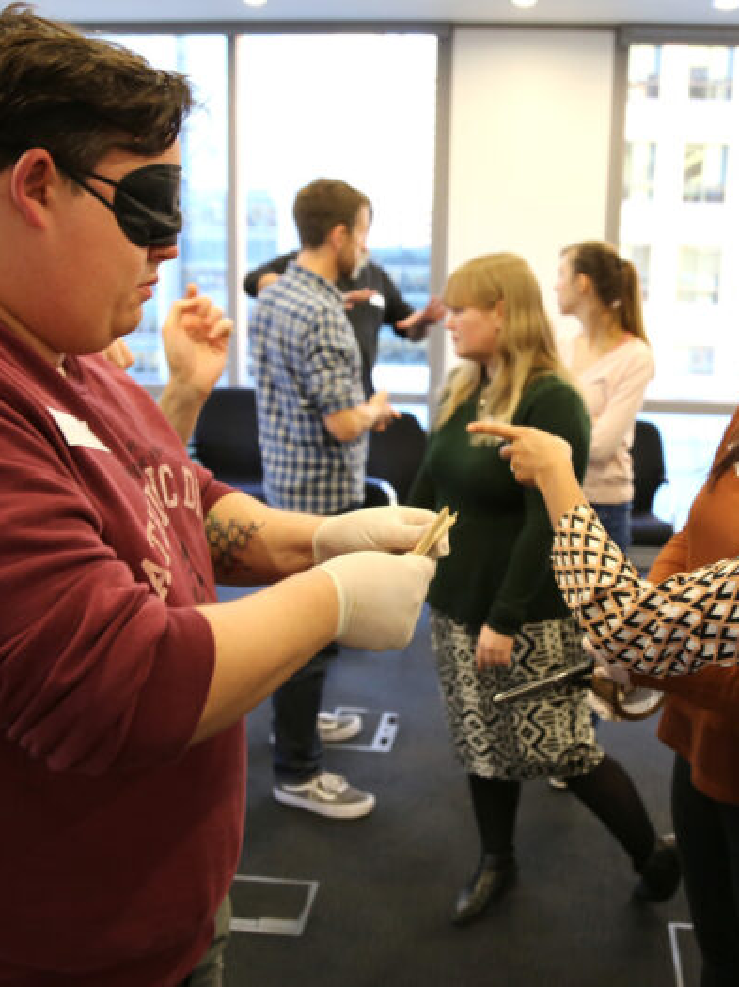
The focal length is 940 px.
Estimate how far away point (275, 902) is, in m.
2.480
